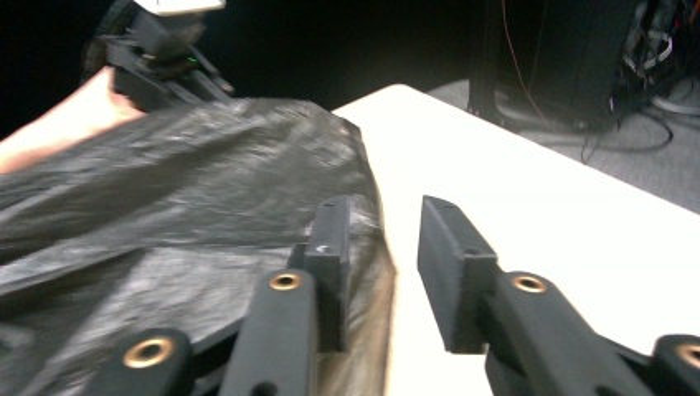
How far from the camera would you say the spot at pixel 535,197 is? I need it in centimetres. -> 39.6 centimetres
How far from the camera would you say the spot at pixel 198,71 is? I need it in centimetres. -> 30.1 centimetres
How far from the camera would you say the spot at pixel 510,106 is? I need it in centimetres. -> 161.4 centimetres
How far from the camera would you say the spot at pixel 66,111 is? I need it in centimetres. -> 28.5 centimetres
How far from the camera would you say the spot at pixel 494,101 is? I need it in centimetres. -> 157.9 centimetres
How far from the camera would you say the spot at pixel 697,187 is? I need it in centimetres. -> 124.5 centimetres
